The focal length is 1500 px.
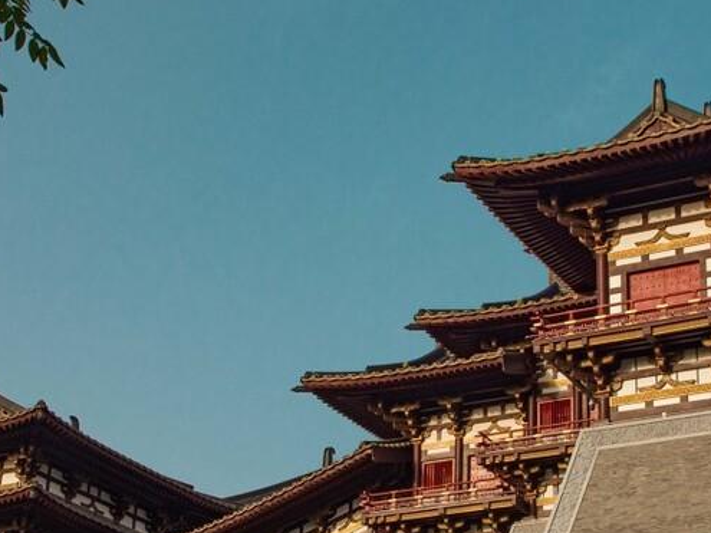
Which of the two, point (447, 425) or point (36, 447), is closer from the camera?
point (447, 425)

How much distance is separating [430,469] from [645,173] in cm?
1029

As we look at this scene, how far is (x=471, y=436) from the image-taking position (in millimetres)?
36660

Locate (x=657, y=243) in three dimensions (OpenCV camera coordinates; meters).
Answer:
(6.19, -0.47, 30.60)

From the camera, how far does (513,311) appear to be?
3614 centimetres

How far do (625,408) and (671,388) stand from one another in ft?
3.33

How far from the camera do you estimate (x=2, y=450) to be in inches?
1881

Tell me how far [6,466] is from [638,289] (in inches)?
987

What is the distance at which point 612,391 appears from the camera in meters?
29.9

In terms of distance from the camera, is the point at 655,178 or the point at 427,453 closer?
the point at 655,178

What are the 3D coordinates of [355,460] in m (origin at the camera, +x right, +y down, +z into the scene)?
(0.00, 5.06, 38.87)

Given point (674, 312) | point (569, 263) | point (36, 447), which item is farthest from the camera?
point (36, 447)

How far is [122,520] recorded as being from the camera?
1970 inches

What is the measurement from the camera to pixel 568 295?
35.4 metres

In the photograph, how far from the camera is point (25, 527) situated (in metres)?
46.5

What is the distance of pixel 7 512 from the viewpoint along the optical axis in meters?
46.0

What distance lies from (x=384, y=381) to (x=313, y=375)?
1.89 meters

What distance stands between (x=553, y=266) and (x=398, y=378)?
4919 millimetres

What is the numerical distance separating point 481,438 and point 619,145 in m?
8.94

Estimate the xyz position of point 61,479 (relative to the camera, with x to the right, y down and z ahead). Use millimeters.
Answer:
(-9522, 6888, 48490)

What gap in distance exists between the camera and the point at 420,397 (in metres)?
37.3

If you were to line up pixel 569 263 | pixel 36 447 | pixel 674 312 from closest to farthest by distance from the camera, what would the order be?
pixel 674 312 → pixel 569 263 → pixel 36 447
